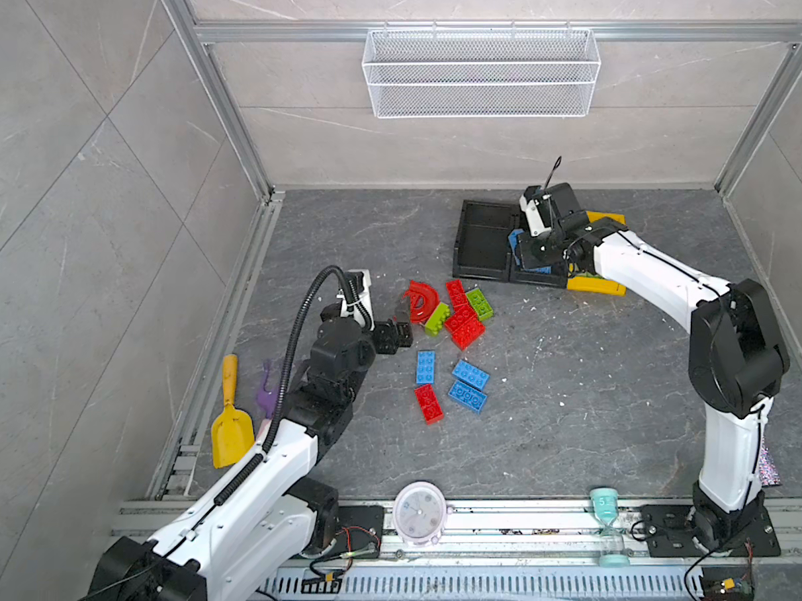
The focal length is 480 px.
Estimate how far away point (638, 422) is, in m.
0.863
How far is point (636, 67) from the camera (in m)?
1.014
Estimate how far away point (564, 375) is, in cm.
91.9
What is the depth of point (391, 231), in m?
1.148
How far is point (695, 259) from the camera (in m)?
1.098
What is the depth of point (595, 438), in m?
0.846
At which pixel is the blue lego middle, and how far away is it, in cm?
(463, 371), 90.5 cm
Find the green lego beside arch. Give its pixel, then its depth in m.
(440, 315), 0.969 m
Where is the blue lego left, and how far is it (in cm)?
(427, 361), 91.8 cm
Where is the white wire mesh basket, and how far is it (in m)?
(512, 78), 0.958 m
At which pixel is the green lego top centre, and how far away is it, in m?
(484, 310), 0.991 m
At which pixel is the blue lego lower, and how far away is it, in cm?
(471, 397), 87.0 cm
